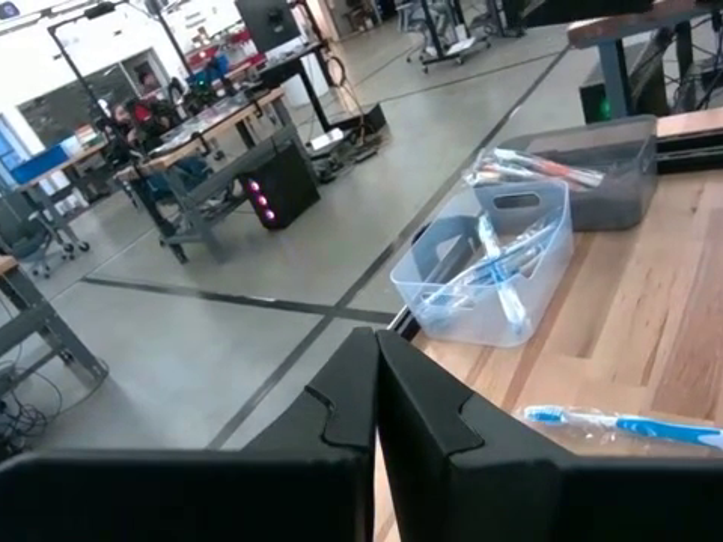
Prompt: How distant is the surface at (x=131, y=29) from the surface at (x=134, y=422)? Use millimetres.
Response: about 4656 millimetres

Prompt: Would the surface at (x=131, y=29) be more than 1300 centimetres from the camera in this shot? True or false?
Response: false

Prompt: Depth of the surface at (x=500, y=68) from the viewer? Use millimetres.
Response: about 5060 millimetres

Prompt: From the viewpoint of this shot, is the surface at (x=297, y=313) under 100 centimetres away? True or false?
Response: false

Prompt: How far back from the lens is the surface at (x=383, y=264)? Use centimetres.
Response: about 265.5 centimetres

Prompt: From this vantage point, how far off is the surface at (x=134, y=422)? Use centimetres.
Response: about 228.9 centimetres

